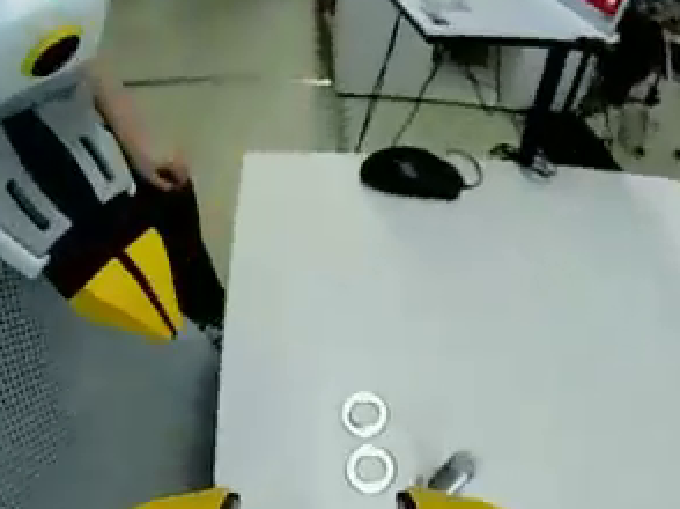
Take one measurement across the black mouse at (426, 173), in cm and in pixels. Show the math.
Actual size ≈ 11.2 cm
Opposite edges: (363, 164), (461, 178)
Size in the image = √((461 - 363)² + (178 - 164)²) = 99 px
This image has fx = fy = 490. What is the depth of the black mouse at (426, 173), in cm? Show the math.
Depth = focal length × actual size / size in the image = 490 × 11.2 / 99 = 55.4 cm
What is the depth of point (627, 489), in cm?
30.2
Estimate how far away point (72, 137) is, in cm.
20.8
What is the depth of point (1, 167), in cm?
17.9
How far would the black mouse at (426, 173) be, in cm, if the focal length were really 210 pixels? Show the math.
Depth = focal length × actual size / size in the image = 210 × 11.2 / 99 = 23.8 cm
